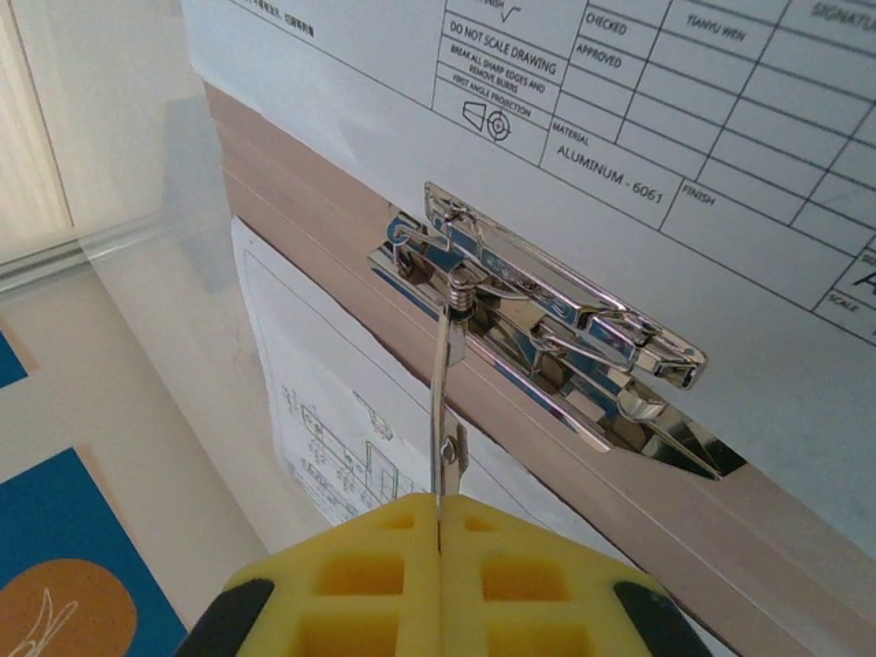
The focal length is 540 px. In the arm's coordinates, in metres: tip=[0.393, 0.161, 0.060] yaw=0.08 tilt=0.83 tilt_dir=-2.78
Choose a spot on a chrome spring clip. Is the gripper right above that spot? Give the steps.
Chrome spring clip: at (548, 322)
Going straight down, the gripper lands at: (587, 397)
Gap right in the picture: about -0.013 m
Gap up in the picture: about 0.014 m
Picture right, in the arm's axes = (cos(yaw), sin(yaw)) = (cos(0.08), sin(0.08)) = (0.997, 0.080)
Picture up, in the arm's axes = (-sin(yaw), cos(yaw)) = (-0.080, 0.997)
Move = gap right * picture right + gap up * picture up = -0.013 * (0.997, 0.080) + 0.014 * (-0.080, 0.997) = (-0.014, 0.013) m
Target = tip + move = (0.393, 0.161) + (-0.014, 0.013) = (0.379, 0.174) m
Distance to move = sqrt((-0.014)^2 + 0.013^2) = 0.019 m
Lined up (within 0.02 m)? 0.019 < 0.02, so yes
